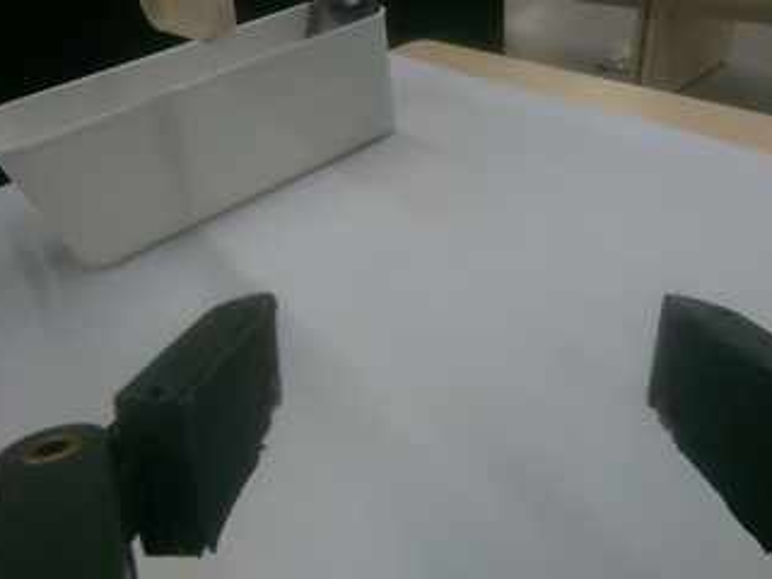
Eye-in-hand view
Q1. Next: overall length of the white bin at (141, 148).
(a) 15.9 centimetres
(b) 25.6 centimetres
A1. (b)

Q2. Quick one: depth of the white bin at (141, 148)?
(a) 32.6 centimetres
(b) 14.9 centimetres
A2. (a)

